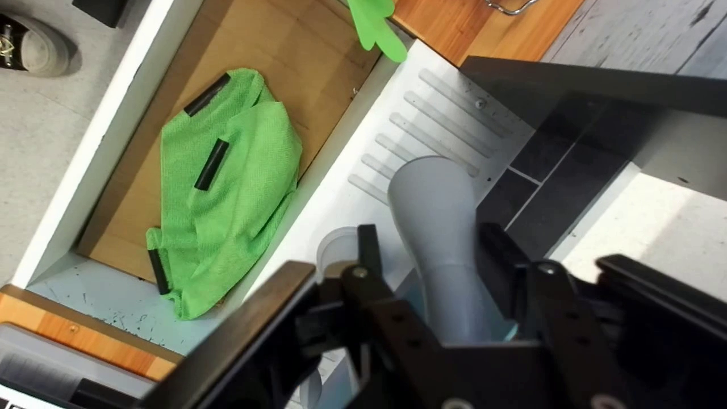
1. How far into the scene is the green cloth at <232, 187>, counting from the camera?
371 mm.
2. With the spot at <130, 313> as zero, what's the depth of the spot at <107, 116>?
-75 mm.
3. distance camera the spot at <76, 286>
358 mm.
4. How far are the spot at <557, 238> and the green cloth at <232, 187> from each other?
265 mm.
